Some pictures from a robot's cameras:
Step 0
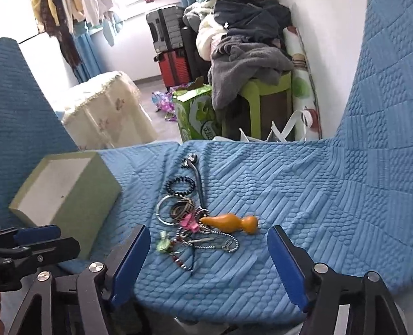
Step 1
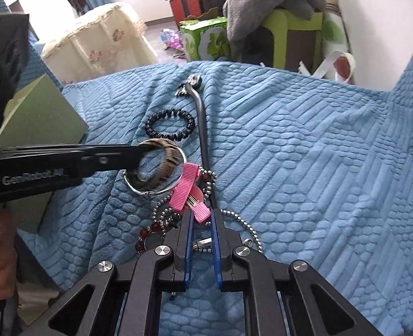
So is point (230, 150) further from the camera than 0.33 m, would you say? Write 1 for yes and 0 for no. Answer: 0
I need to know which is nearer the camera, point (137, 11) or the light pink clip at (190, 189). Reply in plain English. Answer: Comparing point (137, 11) and the light pink clip at (190, 189), the smaller distance from the camera belongs to the light pink clip at (190, 189).
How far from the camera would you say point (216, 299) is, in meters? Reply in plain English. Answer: The z-distance from the camera to point (216, 299) is 0.118 m.
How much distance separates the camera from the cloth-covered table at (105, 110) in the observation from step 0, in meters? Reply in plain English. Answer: The range from the camera to the cloth-covered table at (105, 110) in the observation from step 0 is 0.727 m.
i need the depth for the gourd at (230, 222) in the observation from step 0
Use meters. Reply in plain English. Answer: From where the picture was taken, the gourd at (230, 222) in the observation from step 0 is about 0.285 m away.
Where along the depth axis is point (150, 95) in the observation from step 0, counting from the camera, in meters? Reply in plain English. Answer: Point (150, 95) in the observation from step 0 sits 1.910 m from the camera.
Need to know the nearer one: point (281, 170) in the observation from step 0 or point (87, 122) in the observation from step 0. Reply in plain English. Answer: The nearer to the camera, of point (281, 170) in the observation from step 0 and point (87, 122) in the observation from step 0, is point (281, 170) in the observation from step 0.
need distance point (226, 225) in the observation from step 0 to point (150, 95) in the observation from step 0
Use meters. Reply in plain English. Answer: Point (226, 225) in the observation from step 0 and point (150, 95) in the observation from step 0 are 1.931 m apart.
